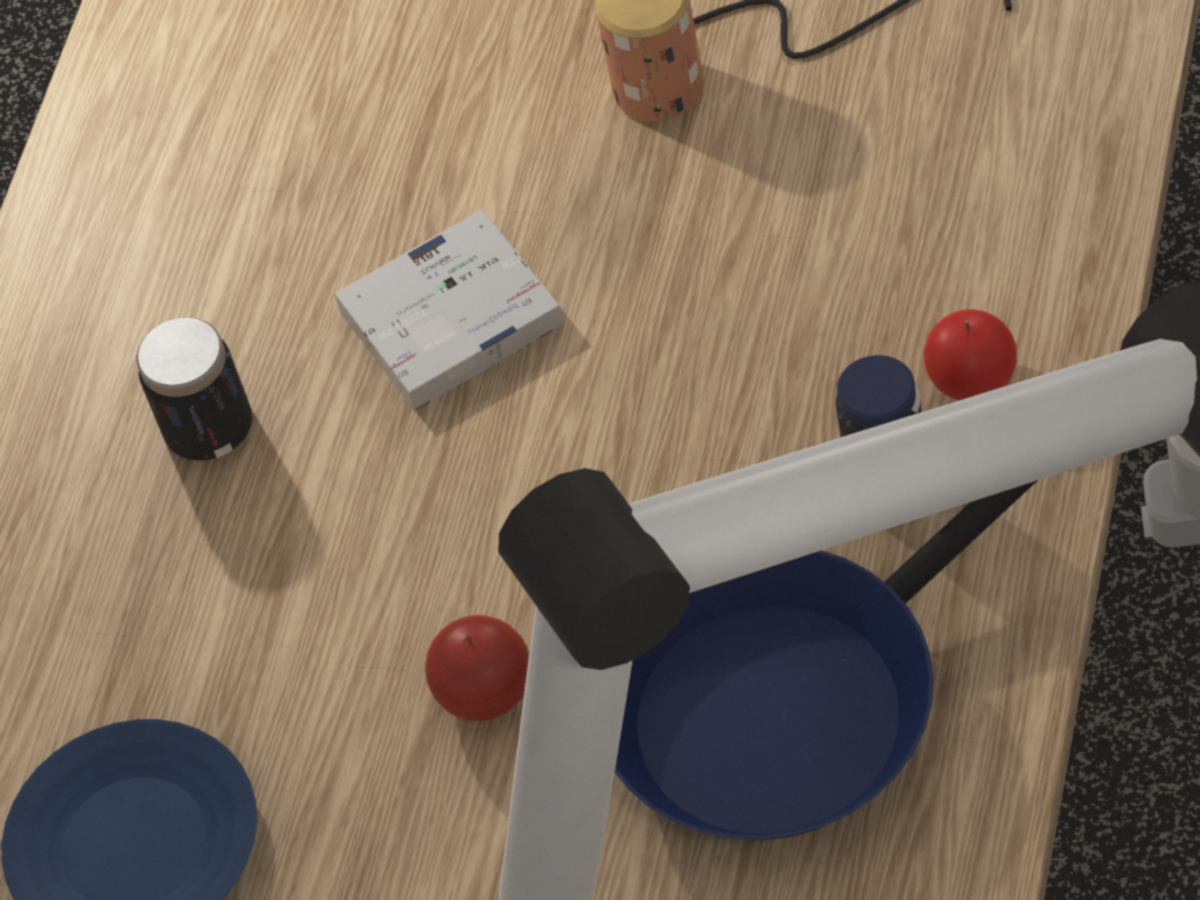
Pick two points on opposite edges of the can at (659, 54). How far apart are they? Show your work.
Physical span ≈ 7.3 cm
Opposite edges: (607, 64), (698, 48)
Span in pixels = sqrt((698 - 607)^2 + (64 - 48)^2) = 92 px
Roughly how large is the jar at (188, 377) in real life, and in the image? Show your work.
Physical span ≈ 11.3 cm
Opposite edges: (166, 321), (221, 455)
Span in pixels = sqrt((221 - 166)^2 + (455 - 321)^2) = 145 px
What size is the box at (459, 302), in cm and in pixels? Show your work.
Physical span ≈ 13.8 cm
Opposite edges: (372, 353), (525, 264)
Span in pixels = sqrt((525 - 372)^2 + (353 - 264)^2) = 177 px
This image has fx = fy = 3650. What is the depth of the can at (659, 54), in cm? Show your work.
Depth = focal length * physical span / span in pixels = 3650 * 7.3 / 92 = 289.6 cm
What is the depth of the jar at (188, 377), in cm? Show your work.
Depth = focal length * physical span / span in pixels = 3650 * 11.3 / 145 = 284.4 cm
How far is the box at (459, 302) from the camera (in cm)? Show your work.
Depth = focal length * physical span / span in pixels = 3650 * 13.8 / 177 = 284.6 cm
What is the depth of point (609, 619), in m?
1.987
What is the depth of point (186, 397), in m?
2.720
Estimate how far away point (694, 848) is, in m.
2.539
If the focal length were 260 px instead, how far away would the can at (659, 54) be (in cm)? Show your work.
Depth = focal length * physical span / span in pixels = 260 * 7.3 / 92 = 20.6 cm
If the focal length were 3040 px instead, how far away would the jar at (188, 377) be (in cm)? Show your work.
Depth = focal length * physical span / span in pixels = 3040 * 11.3 / 145 = 236.9 cm
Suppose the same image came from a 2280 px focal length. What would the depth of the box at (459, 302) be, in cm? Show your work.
Depth = focal length * physical span / span in pixels = 2280 * 13.8 / 177 = 177.8 cm
